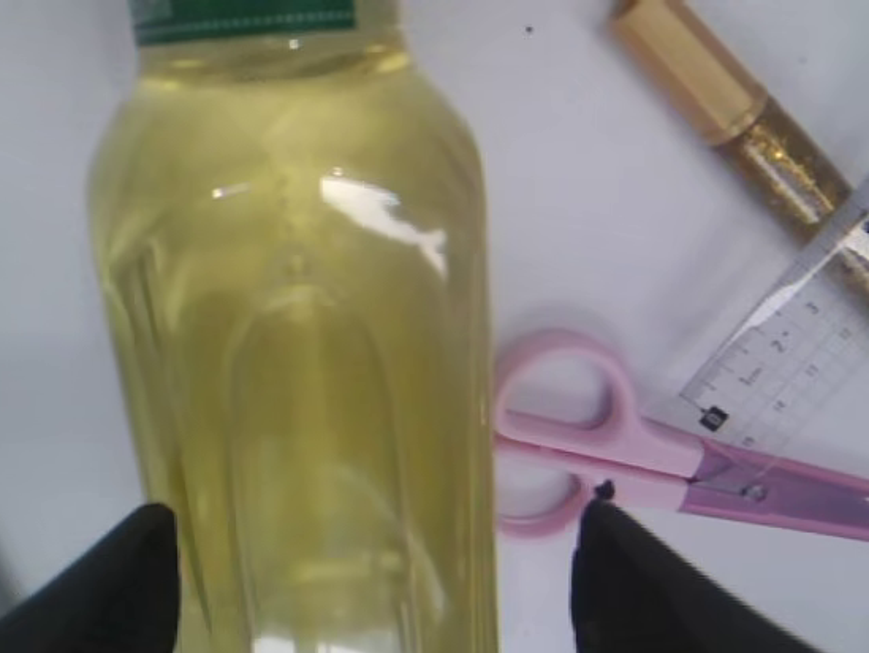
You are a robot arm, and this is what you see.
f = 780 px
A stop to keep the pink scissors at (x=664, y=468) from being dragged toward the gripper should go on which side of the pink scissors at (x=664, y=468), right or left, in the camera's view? left
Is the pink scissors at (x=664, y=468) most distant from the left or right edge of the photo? left
